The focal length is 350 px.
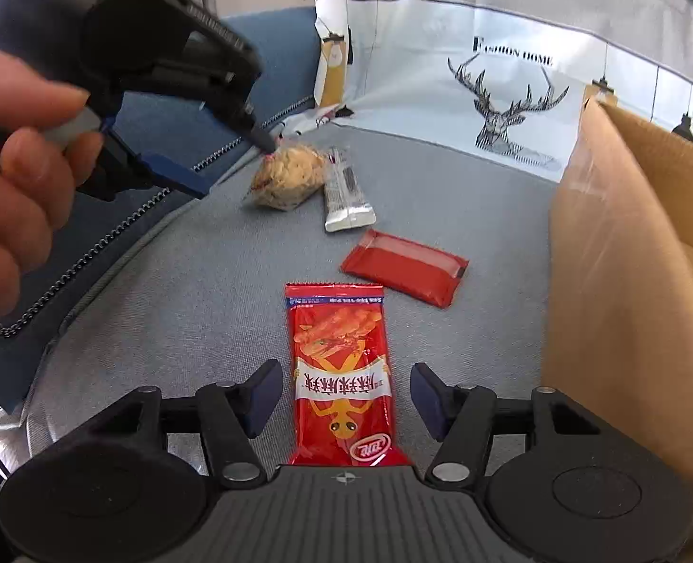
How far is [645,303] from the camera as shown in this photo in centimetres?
9.5

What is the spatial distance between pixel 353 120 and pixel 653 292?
0.46 meters

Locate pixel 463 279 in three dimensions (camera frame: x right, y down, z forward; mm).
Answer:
(86, -1, 253)

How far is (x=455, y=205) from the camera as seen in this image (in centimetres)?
32.2

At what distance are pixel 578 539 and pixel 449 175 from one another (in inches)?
14.58

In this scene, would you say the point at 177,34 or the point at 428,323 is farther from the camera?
the point at 428,323

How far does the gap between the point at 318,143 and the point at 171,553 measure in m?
0.43

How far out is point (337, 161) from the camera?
347mm

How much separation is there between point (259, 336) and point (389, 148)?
0.951 ft

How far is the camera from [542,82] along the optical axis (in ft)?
1.34

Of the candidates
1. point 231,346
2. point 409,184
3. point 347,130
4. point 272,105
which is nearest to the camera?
point 231,346

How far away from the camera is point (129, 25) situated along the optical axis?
93mm

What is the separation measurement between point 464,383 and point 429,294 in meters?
0.07

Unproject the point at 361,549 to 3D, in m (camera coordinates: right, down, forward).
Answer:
(0.002, 0.038, 0.040)

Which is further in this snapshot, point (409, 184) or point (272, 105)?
point (272, 105)

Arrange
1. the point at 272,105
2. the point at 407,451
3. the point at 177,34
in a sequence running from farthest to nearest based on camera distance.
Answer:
1. the point at 272,105
2. the point at 407,451
3. the point at 177,34

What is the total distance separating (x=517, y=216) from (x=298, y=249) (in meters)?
0.21

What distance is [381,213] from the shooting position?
1.015ft

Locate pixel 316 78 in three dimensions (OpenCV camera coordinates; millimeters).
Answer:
(-44, -293, 453)

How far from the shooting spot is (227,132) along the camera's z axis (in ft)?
1.10

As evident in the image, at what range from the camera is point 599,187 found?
173 mm

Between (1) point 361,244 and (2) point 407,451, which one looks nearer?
(2) point 407,451

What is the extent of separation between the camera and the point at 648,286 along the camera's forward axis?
0.10m
